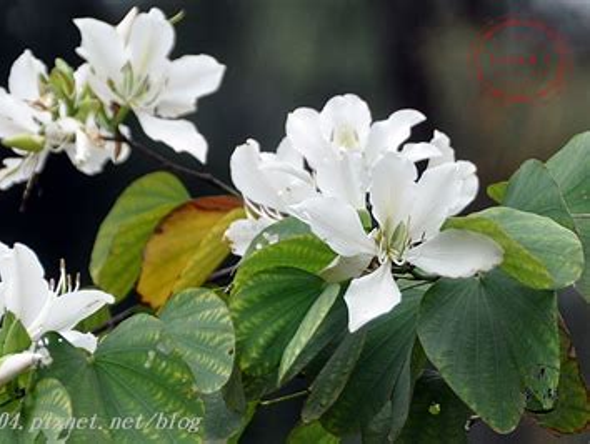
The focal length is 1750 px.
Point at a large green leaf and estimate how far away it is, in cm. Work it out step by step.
Pixel: (492, 343)
Endpoints: (449, 279), (547, 408)
Apparent size = sqrt((547 - 449)^2 + (408 - 279)^2) = 162 px
Actual size ≈ 7.9 cm
Distance = focal length * actual size / apparent size = 1750 * 7.9 / 162 = 85.3 cm
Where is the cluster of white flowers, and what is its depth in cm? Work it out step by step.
Pixel: (344, 192)
Endpoints: (237, 149), (500, 256)
Apparent size = sqrt((500 - 237)^2 + (256 - 149)^2) = 284 px
Actual size ≈ 14.3 cm
Distance = focal length * actual size / apparent size = 1750 * 14.3 / 284 = 88.1 cm
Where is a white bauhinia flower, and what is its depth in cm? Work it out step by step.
Pixel: (399, 232)
Endpoints: (337, 252), (470, 199)
Apparent size = sqrt((470 - 337)^2 + (252 - 199)^2) = 143 px
Actual size ≈ 7.1 cm
Distance = focal length * actual size / apparent size = 1750 * 7.1 / 143 = 86.9 cm
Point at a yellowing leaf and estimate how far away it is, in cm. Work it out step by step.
Pixel: (187, 247)
Endpoints: (142, 299), (230, 197)
Apparent size = sqrt((230 - 142)^2 + (299 - 197)^2) = 135 px
Actual size ≈ 9.3 cm
Distance = focal length * actual size / apparent size = 1750 * 9.3 / 135 = 120.6 cm
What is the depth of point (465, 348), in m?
0.85
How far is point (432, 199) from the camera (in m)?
0.87
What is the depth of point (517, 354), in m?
0.86
